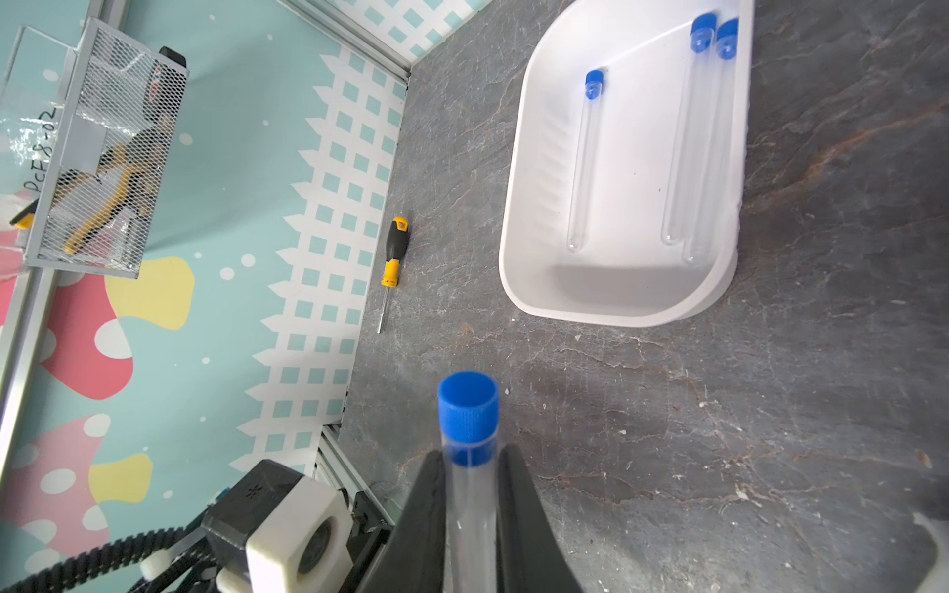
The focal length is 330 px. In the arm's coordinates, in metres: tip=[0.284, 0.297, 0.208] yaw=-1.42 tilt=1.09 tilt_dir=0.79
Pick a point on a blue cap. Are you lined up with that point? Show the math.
Blue cap: at (468, 406)
Spot straight below the gripper: (468, 476)
Gap right in the image ≈ 0.012 m
Gap up in the image ≈ 0.018 m
Image right, in the arm's axes = (cos(yaw), sin(yaw)) = (cos(-1.42), sin(-1.42)) = (0.150, -0.989)
Image up, in the arm's axes = (-sin(yaw), cos(yaw)) = (0.989, 0.150)
Move = gap right × image right + gap up × image up = 0.012 × (0.150, -0.989) + 0.018 × (0.989, 0.150) = (0.020, -0.009) m
Target = tip + move = (0.284, 0.297) + (0.020, -0.009) = (0.304, 0.288) m
Length of the move = √(0.020² + (-0.009)²) = 0.022 m
Lined up (within 0.02 m)? 0.022 ≥ 0.02, so no
